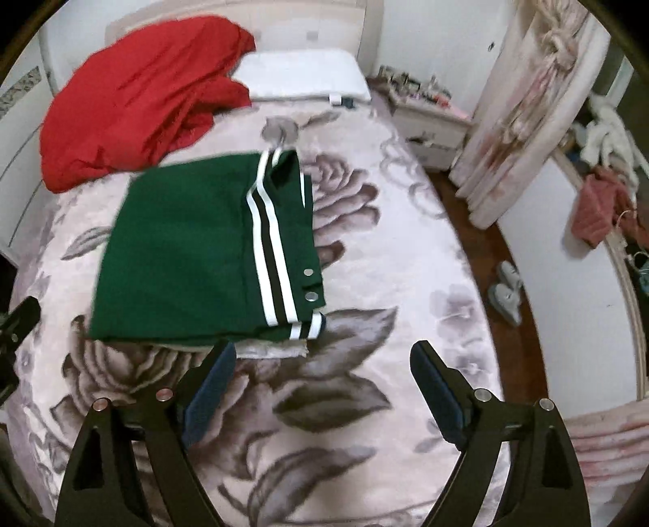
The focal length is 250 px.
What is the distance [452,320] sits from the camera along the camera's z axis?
0.529m

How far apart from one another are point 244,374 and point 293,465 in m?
0.191

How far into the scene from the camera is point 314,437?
0.386 metres

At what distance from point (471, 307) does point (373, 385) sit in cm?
32.0

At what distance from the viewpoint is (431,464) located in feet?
1.208

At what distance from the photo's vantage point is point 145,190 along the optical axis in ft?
1.277

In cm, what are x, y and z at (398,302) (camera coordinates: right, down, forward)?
(16.2, 5.9, 52.9)

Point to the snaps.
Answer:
[311, 296]

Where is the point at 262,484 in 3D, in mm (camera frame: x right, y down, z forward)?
(-108, 373, 332)

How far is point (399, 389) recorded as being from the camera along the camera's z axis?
44.2cm

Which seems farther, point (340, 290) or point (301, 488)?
point (340, 290)

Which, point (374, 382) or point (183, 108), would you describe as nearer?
point (374, 382)

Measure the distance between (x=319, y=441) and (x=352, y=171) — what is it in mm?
668

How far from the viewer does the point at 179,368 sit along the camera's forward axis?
401 mm

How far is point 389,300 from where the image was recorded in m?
0.529

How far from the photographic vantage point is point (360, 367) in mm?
456

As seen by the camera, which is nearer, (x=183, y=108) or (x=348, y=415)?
(x=348, y=415)

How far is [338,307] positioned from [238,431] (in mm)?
307
